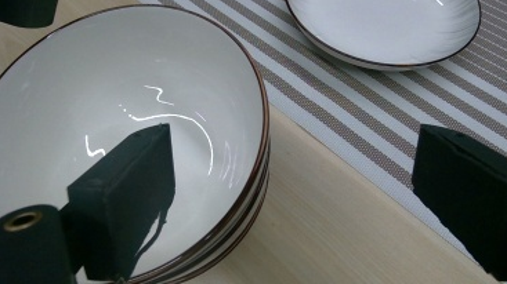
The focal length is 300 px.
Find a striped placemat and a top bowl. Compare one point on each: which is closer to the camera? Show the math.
Striped placemat: pixel (486, 94), depth ≈ 26.4 cm
Top bowl: pixel (384, 6), depth ≈ 30.9 cm
Depths: 26.4 < 30.9
Closer to the camera: striped placemat
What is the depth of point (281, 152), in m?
0.238
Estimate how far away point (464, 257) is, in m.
0.202
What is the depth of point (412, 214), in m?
0.215
